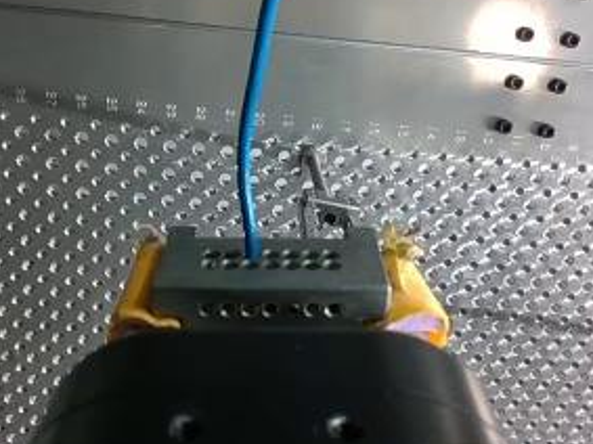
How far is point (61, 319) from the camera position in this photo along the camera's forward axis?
0.478 meters

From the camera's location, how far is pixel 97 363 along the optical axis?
8.2 cm

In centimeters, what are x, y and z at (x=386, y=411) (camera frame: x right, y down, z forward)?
(1.1, 2.3, 7.5)

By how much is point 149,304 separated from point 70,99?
34.0 centimetres

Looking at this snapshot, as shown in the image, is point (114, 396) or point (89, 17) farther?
point (89, 17)

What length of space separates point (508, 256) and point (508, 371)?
10.4 cm

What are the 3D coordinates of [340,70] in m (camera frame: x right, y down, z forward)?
(0.029, -0.101, 0.421)

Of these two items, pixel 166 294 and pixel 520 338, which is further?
pixel 520 338

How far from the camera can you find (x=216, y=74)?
1.369 ft

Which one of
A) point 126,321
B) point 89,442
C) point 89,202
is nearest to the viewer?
point 89,442

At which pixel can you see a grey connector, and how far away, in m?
(267, 264), 0.120 m

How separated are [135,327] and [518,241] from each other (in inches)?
16.13

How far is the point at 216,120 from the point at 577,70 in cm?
24.4

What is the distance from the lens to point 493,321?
1.639ft

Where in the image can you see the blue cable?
(250,126)

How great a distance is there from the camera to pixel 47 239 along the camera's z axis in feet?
1.486

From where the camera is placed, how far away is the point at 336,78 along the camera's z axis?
42.3 centimetres

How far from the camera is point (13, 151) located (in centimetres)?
42.8

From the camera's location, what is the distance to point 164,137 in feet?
1.412
